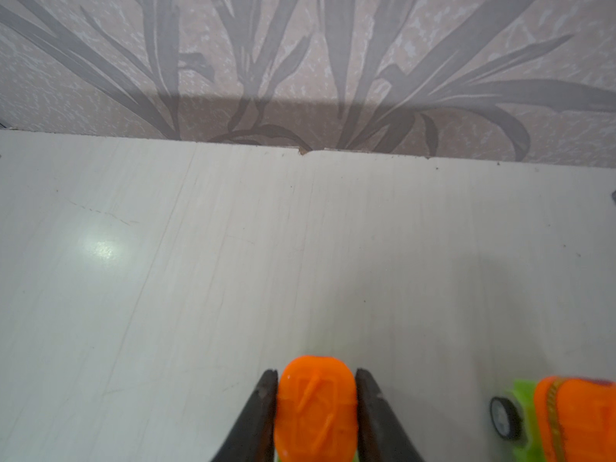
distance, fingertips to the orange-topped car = 0.7 in
